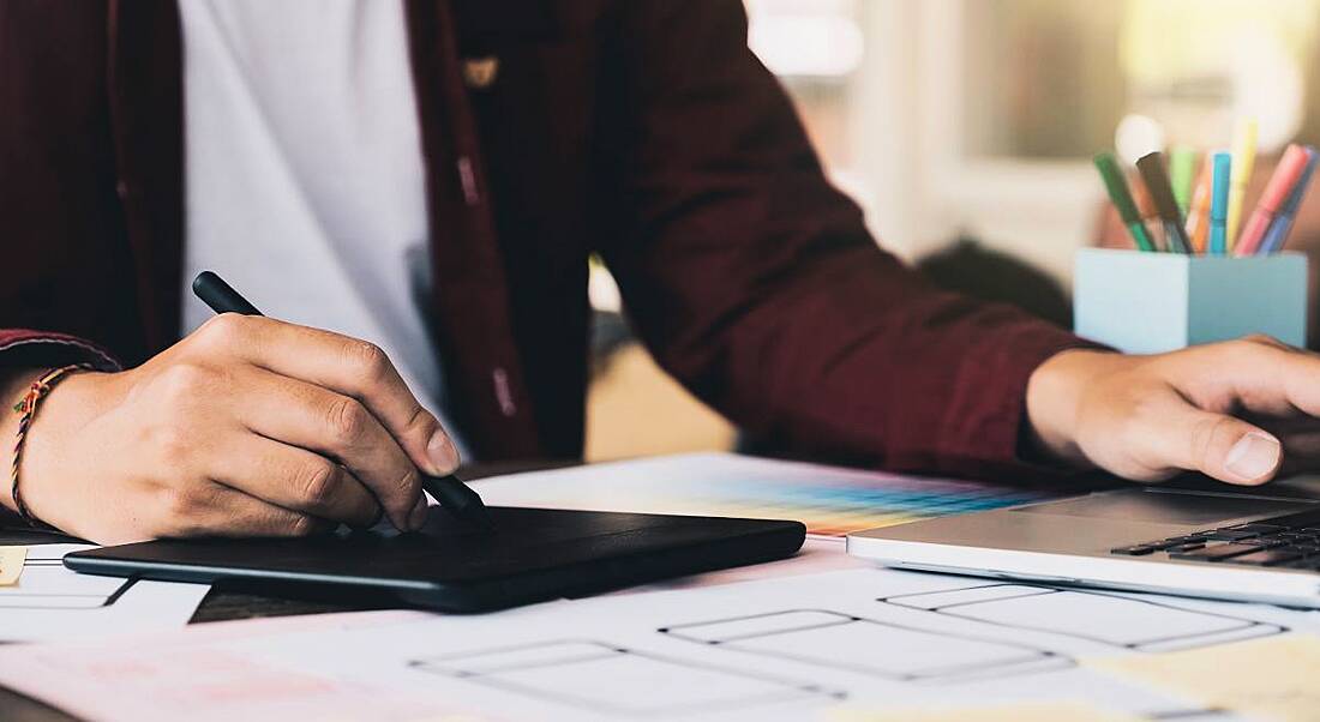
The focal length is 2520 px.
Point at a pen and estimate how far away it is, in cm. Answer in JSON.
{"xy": [433, 485], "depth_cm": 91.9}
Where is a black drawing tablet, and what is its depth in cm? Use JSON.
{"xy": [461, 560], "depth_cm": 85.3}
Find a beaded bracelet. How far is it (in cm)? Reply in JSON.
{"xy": [27, 421], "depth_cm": 98.9}
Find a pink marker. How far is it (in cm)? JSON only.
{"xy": [1271, 199], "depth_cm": 114.9}
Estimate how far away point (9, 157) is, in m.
1.22
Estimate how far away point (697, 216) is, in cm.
143.3
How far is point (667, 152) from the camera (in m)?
1.46
